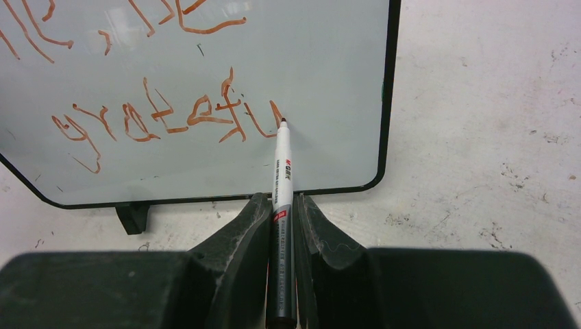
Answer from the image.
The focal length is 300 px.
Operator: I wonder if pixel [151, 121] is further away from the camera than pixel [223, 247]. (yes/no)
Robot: yes
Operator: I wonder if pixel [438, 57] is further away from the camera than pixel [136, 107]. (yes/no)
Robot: yes
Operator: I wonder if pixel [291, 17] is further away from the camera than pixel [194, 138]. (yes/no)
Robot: no
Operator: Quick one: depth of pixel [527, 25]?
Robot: Roughly 295 millimetres from the viewpoint.
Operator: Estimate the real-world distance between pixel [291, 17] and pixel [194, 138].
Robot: Straight line: 106 millimetres.
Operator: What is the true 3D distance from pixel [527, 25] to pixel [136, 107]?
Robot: I get 368 millimetres.
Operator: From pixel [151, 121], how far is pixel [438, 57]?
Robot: The distance is about 273 millimetres.
